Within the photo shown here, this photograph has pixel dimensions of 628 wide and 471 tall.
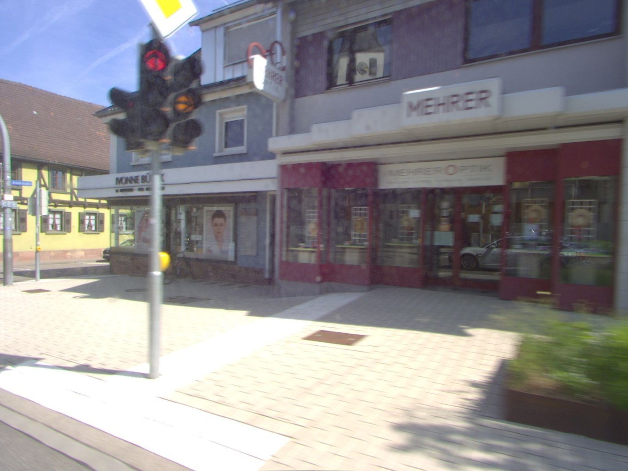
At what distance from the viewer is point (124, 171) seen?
420 centimetres

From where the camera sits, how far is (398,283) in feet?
27.4

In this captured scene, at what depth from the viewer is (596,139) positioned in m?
5.79

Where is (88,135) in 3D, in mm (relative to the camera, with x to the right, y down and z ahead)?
(-2463, -1049, 4174)

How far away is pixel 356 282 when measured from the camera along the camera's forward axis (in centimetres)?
882

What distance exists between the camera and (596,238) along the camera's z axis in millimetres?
5838

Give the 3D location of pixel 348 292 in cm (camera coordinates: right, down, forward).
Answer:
(74, 118, 829)

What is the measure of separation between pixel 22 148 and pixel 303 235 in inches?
1004

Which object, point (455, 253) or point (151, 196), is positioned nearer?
point (151, 196)

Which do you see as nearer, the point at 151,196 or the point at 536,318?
the point at 536,318

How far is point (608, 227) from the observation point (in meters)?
6.00

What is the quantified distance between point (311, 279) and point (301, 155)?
8.97 ft

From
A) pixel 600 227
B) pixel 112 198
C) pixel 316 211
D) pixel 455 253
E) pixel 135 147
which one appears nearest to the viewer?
pixel 135 147

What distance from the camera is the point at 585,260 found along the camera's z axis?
5895 millimetres

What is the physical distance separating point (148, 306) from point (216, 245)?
573cm

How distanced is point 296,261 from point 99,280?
7894 millimetres

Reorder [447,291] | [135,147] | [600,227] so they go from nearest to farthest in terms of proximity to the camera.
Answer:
[135,147]
[600,227]
[447,291]

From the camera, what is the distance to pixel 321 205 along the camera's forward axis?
35.2 ft

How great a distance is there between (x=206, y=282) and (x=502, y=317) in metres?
9.38

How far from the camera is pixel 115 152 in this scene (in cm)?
406

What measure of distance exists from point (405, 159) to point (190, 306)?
543 centimetres

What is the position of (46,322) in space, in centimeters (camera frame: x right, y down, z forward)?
(-472, 147, 666)

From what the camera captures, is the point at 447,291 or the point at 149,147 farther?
the point at 447,291
